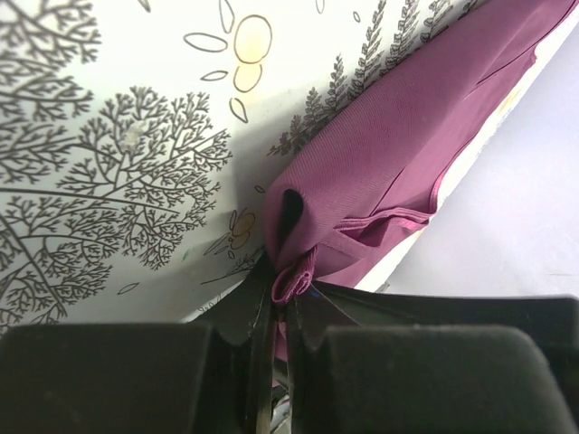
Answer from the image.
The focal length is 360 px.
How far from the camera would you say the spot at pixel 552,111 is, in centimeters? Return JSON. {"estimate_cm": 49.3}
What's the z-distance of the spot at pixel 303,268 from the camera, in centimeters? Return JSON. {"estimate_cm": 12.0}
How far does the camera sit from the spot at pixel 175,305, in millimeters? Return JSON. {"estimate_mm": 116}
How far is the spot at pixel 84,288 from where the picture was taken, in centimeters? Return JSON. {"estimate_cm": 8.0}
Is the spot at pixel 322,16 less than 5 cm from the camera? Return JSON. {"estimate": false}
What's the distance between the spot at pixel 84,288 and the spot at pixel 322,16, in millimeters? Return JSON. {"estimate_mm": 84}
